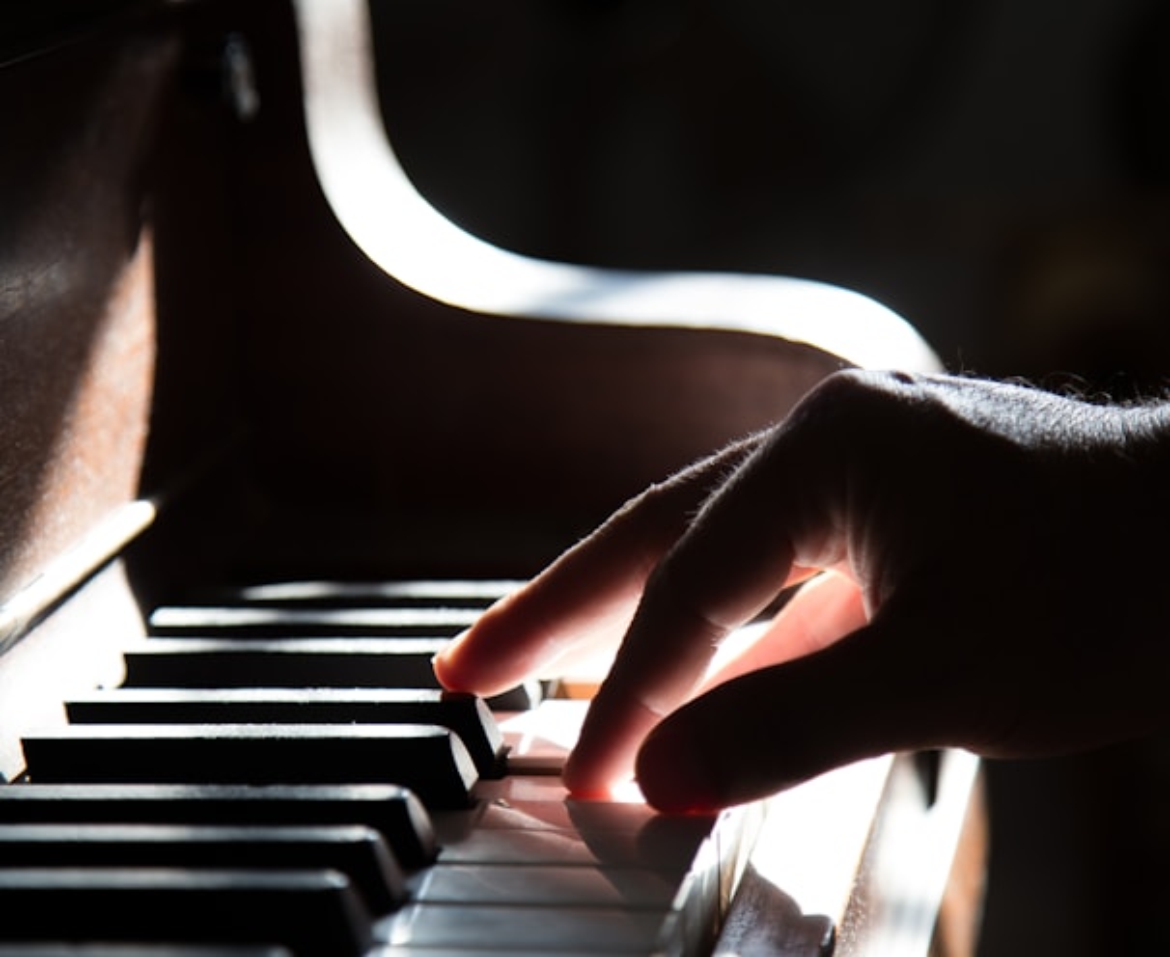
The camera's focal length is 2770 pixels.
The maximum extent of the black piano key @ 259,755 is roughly 9 cm.
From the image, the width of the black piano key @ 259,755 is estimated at 1 cm.
